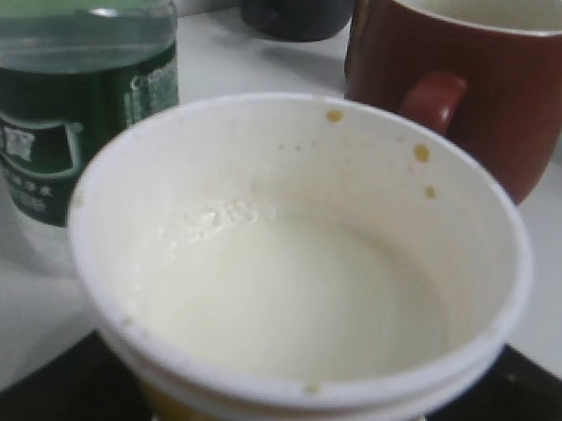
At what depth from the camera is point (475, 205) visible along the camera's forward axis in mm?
89

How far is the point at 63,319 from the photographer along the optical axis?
156mm

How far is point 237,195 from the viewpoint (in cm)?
10.9

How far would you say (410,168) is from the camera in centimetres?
10.0

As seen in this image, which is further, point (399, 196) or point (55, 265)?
point (55, 265)

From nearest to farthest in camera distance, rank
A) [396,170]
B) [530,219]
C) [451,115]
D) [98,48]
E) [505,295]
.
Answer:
[505,295] → [396,170] → [98,48] → [451,115] → [530,219]

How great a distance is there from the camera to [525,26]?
0.677ft

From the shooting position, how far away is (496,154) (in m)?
0.18

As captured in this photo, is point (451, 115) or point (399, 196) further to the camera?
point (451, 115)

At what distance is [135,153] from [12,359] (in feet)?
0.30

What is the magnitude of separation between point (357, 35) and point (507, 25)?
9.7 centimetres

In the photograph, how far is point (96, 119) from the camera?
131mm

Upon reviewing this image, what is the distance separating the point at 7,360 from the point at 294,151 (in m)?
0.11

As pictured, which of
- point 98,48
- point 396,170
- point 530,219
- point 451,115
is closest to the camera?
point 396,170

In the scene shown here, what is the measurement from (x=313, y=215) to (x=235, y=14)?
0.34m

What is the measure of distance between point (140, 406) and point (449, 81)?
0.13 metres

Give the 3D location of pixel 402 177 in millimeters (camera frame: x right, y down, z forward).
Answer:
(25, -7, 102)

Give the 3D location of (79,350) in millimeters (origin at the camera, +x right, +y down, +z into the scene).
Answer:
(-35, 24, 85)

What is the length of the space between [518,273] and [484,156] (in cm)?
11.6

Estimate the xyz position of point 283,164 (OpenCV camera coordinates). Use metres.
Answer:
(0.001, -0.010, 0.110)

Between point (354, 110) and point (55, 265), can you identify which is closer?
point (354, 110)

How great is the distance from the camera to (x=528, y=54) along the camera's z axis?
0.522 ft

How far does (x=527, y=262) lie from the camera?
74 millimetres
